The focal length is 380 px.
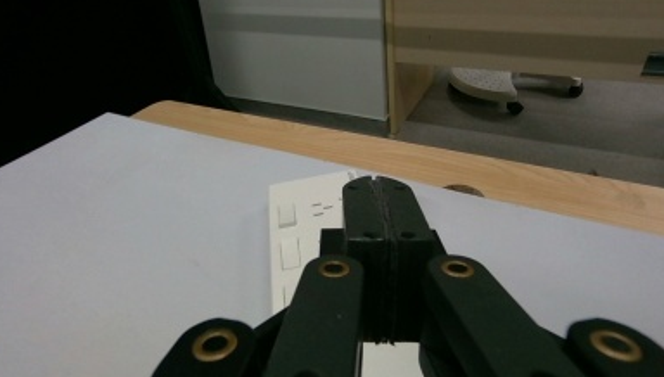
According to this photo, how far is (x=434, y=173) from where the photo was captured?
41.6 cm

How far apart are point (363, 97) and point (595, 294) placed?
1.43 m

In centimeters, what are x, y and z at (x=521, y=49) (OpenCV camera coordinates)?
(63.8, -46.9, 123.7)

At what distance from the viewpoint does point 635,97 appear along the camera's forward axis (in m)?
1.67

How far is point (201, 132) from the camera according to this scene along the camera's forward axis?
1.833 ft

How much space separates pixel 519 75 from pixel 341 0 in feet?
3.61

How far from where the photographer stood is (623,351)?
0.05 m

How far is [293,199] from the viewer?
13.24 inches

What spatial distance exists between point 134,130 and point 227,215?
10.87 inches

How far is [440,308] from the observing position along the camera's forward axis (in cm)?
6.5

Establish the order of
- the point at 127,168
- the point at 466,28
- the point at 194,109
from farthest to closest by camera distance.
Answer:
the point at 466,28 → the point at 194,109 → the point at 127,168

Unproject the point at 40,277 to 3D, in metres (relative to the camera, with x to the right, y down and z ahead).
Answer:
(-0.254, 0.078, 0.333)

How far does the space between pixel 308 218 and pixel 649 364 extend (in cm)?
27.0

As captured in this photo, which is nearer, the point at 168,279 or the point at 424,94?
the point at 168,279

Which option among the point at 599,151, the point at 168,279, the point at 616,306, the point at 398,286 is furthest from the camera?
the point at 599,151

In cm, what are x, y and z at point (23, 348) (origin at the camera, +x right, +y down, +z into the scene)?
(-22.3, 11.6, 27.8)

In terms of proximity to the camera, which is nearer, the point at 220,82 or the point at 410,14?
the point at 410,14

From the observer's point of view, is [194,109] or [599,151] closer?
[194,109]

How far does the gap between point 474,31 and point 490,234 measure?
118.2cm

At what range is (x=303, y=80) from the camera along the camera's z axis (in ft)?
5.57

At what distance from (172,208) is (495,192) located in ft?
1.09

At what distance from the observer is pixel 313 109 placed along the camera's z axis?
1781mm

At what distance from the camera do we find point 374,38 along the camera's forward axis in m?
1.43
